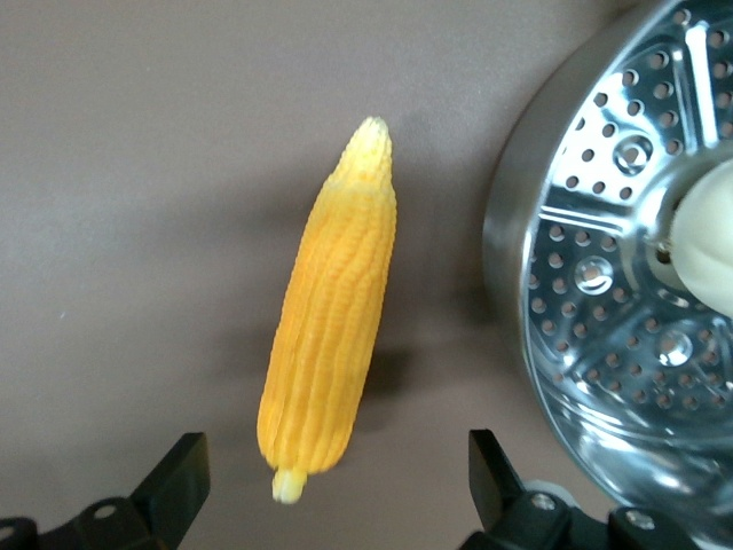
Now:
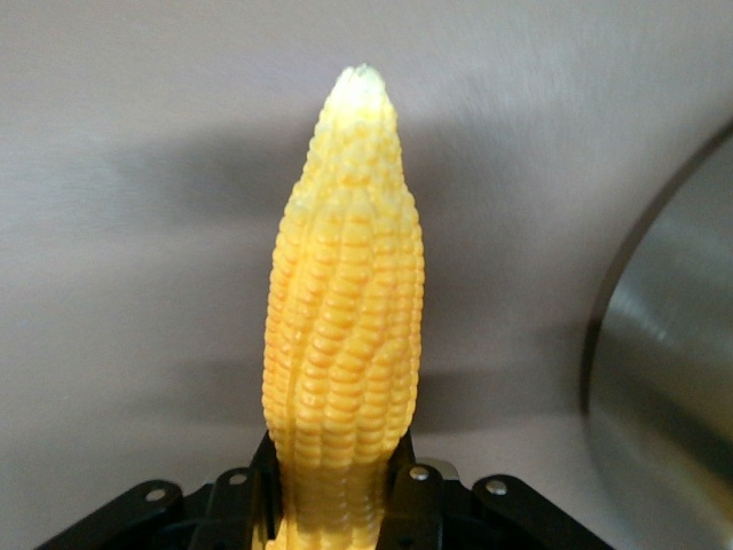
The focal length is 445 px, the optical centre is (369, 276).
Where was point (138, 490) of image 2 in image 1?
on the gripper
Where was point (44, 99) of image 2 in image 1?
[86, 124]
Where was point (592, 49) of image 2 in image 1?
[445, 44]
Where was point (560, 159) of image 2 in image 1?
[438, 121]
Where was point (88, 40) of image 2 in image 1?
[113, 81]
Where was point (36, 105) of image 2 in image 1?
[81, 130]
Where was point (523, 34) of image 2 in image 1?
[398, 41]
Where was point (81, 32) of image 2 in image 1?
[108, 77]
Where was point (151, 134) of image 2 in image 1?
[160, 139]
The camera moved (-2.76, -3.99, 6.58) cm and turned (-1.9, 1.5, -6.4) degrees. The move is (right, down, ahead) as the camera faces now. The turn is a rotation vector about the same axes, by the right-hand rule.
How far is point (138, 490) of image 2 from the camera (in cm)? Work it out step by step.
Same point in image 1: it moves with the camera, so can't triangulate
Depth by eye ≈ 10.8 cm
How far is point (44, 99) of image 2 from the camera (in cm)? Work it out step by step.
Same point in image 1: (86, 124)
Lens distortion: small
Without the rotation = (86, 124) rotated by (1.9, -1.5, 6.4) degrees = (86, 72)
Disparity in x = 86 − 44 = 42 px
Pixels from centre = 86 − 369 = -283 px
Depth = (focal length × move right − pixels from centre × move ahead) ÷ disparity = (445 × (-2.76) − (-283) × 6.58) ÷ 42 = (-1228.2 − (-1862.14)) ÷ 42 = 633.94 ÷ 42 = 15.1 cm
